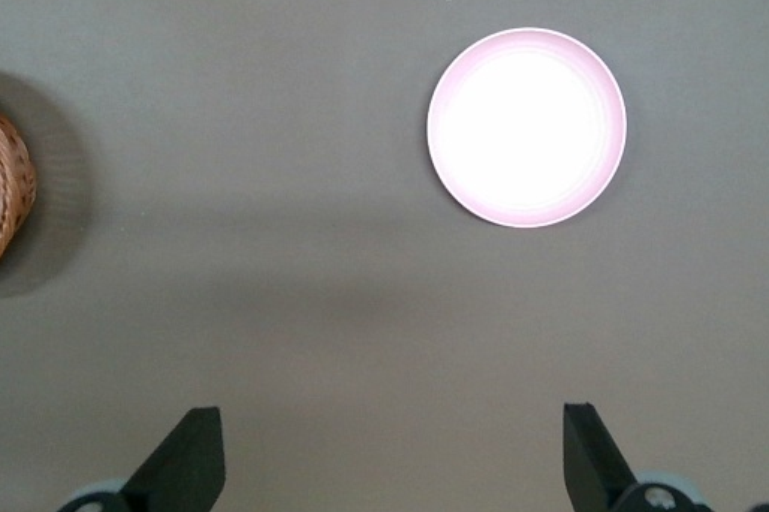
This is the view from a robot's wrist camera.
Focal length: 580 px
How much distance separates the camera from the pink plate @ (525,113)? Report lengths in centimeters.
58.4 centimeters
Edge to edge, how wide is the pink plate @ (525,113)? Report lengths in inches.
7.7 inches
